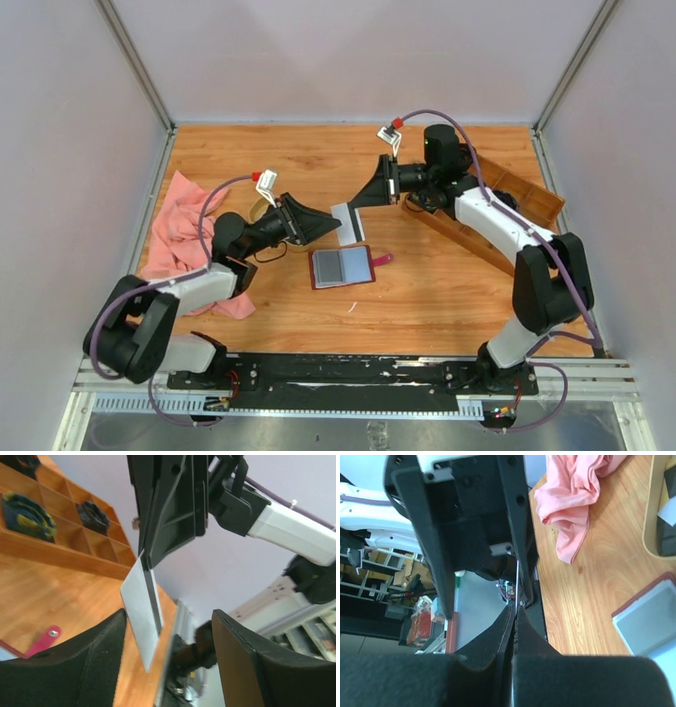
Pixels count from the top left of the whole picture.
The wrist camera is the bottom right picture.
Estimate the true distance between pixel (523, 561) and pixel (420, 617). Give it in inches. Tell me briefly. Pixel (420, 617) lies at a distance from pixel (523, 561) of about 150.8 in.
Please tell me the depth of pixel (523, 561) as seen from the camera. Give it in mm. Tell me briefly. In camera coordinates, pixel (523, 561) has a depth of 190 mm.
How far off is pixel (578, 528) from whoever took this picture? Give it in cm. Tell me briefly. Pixel (578, 528) has a depth from the camera of 47.7 cm.
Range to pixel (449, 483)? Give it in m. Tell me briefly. The depth of pixel (449, 483) is 0.206 m.
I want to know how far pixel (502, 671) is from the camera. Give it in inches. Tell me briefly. Pixel (502, 671) sits 1.7 in from the camera.
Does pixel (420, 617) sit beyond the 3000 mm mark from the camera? yep
